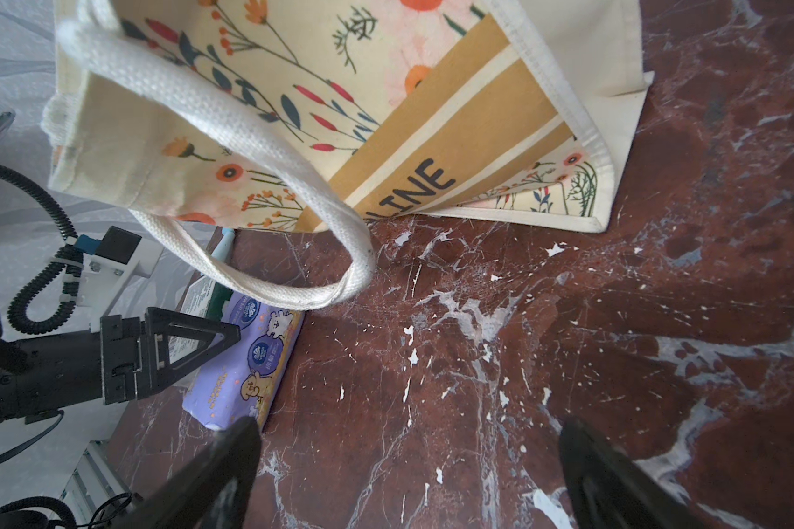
Which way should a virtual pan shift the view, right or left, so that the lilac tissue pack @ <232, 390> drifts toward the edge? Answer in JSON.
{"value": "right"}

Which side of the lilac tissue pack @ <232, 390> do I nudge, left or right, so it ends up farther from the middle of the image? Answer in JSON.
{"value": "right"}

